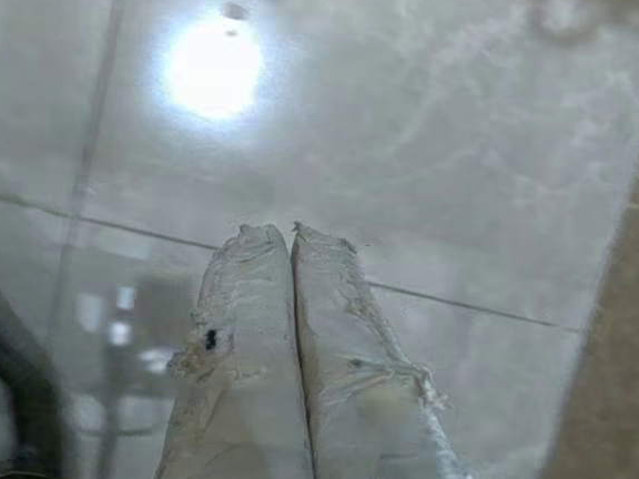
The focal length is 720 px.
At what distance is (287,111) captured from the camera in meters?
0.713

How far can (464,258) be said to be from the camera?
29.54 inches

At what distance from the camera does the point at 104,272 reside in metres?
0.700

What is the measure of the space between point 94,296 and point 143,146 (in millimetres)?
157

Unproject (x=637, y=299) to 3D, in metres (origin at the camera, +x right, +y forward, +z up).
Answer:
(0.300, 0.724, -0.060)

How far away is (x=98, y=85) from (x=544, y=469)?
0.615 metres

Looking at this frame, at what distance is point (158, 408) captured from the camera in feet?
2.363

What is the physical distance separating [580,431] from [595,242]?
19.6 centimetres

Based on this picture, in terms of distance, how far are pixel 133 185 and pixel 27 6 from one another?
0.194 metres

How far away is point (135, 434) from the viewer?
0.718 metres

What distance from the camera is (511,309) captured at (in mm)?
762

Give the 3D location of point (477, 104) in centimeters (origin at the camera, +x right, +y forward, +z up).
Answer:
(15.2, 73.9, 13.0)

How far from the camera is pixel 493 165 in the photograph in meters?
0.746

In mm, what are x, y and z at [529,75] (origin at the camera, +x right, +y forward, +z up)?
(202, 744, 157)

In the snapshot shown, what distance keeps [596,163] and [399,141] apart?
19.7 centimetres

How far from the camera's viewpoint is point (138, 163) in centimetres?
69.6

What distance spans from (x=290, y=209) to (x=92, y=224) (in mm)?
196

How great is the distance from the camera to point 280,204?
0.720 meters
